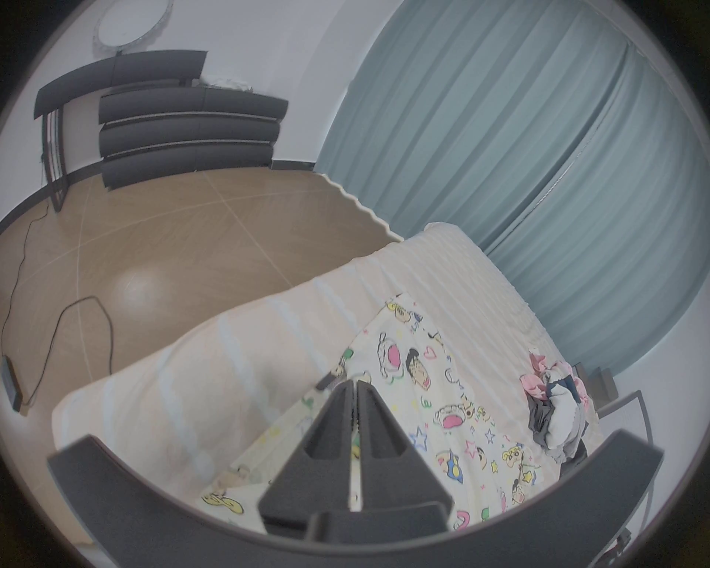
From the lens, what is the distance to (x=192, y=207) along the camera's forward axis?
764 millimetres

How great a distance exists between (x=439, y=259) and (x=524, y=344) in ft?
1.442

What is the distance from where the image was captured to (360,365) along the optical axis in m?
0.222

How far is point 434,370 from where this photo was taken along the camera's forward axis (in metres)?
0.274

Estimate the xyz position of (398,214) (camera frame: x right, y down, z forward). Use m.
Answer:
(0.353, -0.556, 1.463)

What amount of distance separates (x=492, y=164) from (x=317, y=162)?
1.465 meters

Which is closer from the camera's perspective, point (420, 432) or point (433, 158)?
point (420, 432)

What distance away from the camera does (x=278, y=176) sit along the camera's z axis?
52.76 inches

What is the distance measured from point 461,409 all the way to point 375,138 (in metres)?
1.687

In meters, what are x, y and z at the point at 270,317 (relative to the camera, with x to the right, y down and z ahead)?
(-0.102, 0.041, 0.222)

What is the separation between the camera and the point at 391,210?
1486mm

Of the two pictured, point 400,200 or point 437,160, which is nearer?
point 437,160

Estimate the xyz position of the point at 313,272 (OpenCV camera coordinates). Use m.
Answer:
(-0.197, -0.054, 0.898)

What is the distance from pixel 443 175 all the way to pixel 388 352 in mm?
1348

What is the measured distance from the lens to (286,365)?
0.629 feet

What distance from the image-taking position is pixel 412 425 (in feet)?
0.613

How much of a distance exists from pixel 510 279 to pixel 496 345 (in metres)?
1.014

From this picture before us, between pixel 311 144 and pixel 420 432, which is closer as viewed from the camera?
pixel 420 432

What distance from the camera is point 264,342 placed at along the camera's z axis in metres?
0.197

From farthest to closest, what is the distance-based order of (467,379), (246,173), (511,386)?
1. (246,173)
2. (511,386)
3. (467,379)

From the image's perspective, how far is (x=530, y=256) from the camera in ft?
3.206

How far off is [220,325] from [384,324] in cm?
22.1

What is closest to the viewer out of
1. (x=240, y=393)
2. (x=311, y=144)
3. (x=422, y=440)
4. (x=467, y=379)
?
(x=240, y=393)
